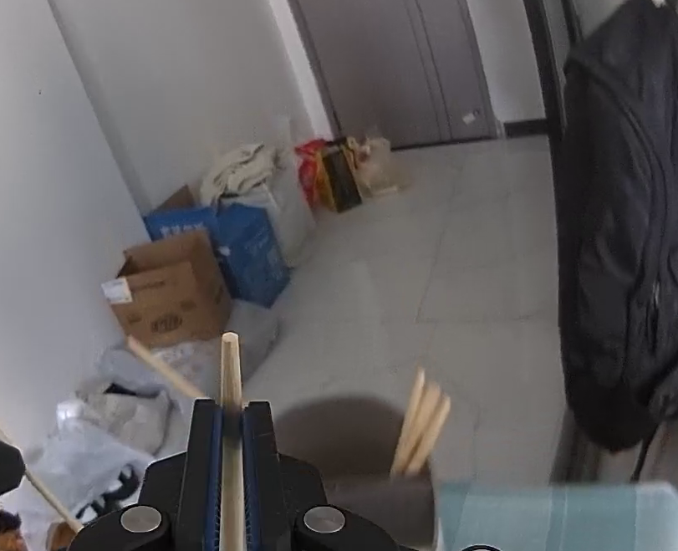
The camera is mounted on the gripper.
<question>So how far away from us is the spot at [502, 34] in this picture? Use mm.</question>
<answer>approx. 2073 millimetres</answer>
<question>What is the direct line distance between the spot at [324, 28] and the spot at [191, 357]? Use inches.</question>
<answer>approx. 71.7 inches</answer>
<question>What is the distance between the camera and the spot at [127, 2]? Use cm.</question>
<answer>approx. 136.9 centimetres</answer>
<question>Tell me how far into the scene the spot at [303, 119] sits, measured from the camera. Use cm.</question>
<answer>approx. 245.2 centimetres</answer>
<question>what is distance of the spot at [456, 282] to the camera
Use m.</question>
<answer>approx. 1.427 metres</answer>
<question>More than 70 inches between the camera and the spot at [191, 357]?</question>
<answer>no</answer>
